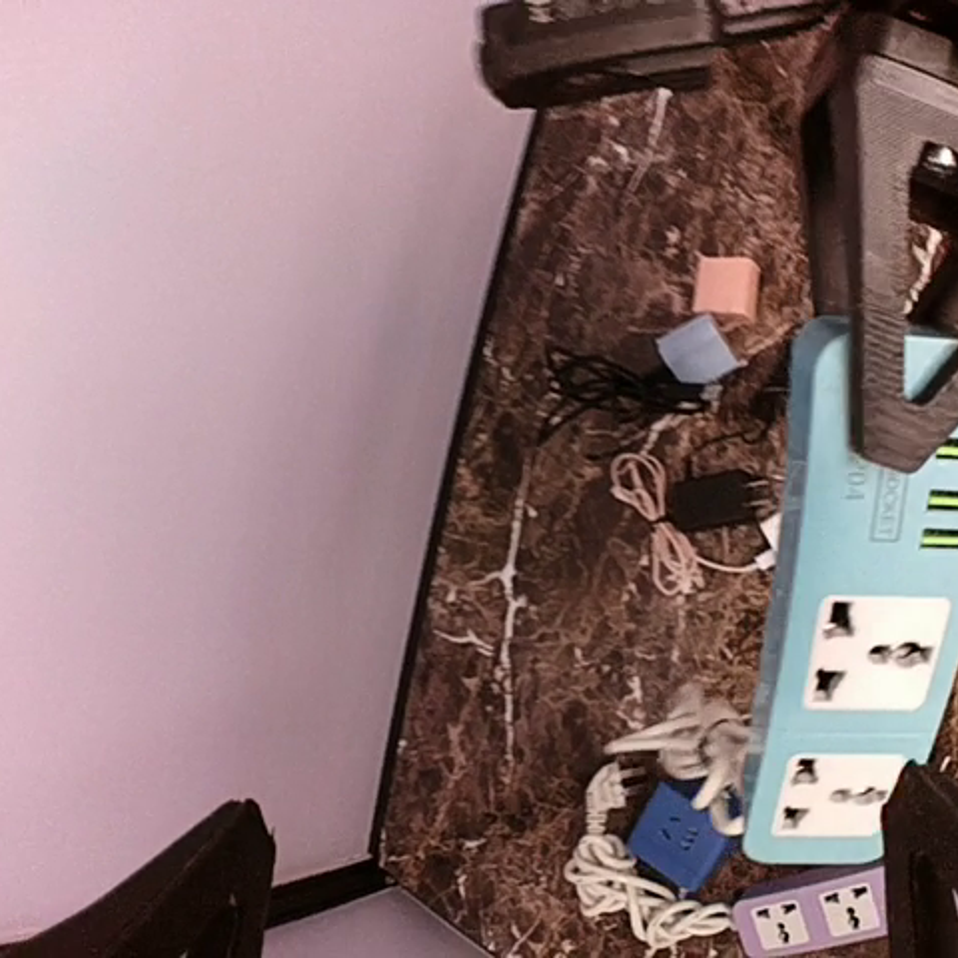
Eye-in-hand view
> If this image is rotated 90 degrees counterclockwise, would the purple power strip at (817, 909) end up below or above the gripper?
above
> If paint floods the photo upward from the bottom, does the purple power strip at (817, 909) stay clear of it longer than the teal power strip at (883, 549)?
no
